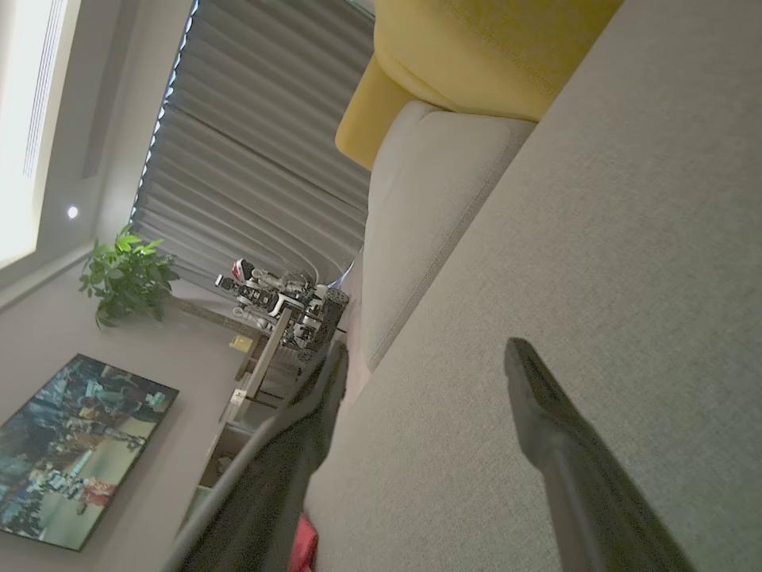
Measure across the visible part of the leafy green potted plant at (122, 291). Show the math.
Real size ≈ 67.1 cm
Edges: (109, 326), (143, 239)
Size in the image = √((143 − 109)² + (326 − 239)²) = 93 px
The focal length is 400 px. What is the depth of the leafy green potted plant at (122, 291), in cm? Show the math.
Distance from the camera = focal length × real size / size in the image = 400 × 67.1 / 93 = 288.6 cm
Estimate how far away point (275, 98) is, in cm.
301.7
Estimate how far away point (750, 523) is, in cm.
13.3
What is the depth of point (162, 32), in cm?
268.0
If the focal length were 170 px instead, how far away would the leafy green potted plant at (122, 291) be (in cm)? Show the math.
Distance from the camera = focal length × real size / size in the image = 170 × 67.1 / 93 = 122.7 cm
